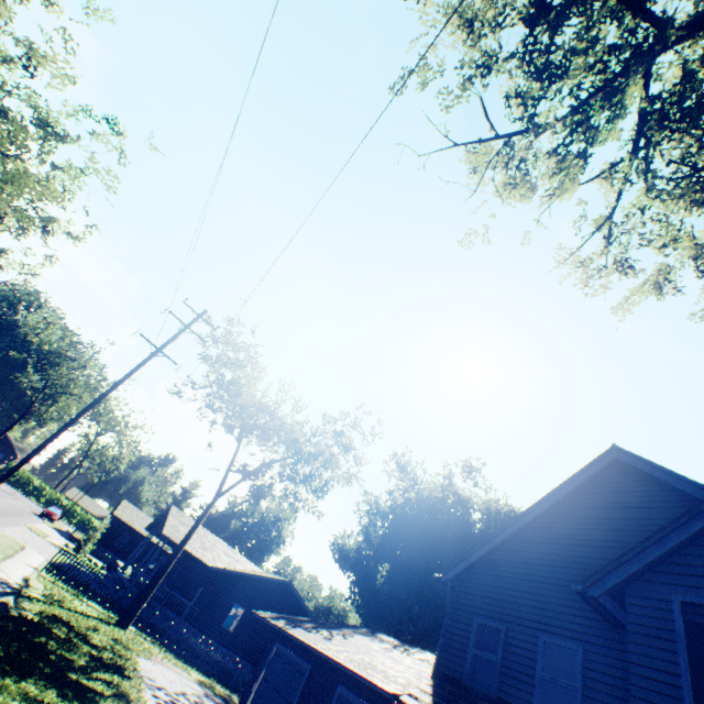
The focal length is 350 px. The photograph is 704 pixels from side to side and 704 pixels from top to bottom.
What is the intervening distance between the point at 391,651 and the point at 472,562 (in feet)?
22.0

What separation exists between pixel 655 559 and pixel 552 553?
355 centimetres

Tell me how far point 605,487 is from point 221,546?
3054 centimetres

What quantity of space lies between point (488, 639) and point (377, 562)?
31.2 m

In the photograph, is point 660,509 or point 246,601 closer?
point 660,509

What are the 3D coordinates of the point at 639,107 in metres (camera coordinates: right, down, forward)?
(5.98, -5.08, 7.31)

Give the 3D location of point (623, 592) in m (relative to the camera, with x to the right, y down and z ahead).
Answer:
(5.79, 5.13, 7.51)

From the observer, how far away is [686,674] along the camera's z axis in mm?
6004

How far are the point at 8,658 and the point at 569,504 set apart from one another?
15.0m

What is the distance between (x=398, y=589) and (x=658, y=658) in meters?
40.8

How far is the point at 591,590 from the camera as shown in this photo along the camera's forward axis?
7.41 metres

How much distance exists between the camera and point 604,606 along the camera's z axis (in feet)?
24.3

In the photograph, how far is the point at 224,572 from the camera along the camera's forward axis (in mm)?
26859

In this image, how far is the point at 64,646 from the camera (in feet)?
35.3

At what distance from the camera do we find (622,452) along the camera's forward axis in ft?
33.8

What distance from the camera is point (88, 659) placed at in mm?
11039

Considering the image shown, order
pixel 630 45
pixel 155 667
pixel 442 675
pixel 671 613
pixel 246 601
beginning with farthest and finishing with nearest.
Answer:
pixel 246 601 → pixel 155 667 → pixel 442 675 → pixel 671 613 → pixel 630 45

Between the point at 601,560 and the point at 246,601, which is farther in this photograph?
the point at 246,601

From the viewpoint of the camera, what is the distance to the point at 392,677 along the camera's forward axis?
1078cm

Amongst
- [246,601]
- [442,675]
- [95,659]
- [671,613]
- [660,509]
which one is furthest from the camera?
[246,601]

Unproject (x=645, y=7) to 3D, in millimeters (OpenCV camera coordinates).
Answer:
(5387, -6337, 6469)

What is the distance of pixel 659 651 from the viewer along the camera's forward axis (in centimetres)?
643

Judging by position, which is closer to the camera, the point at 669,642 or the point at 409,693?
the point at 669,642
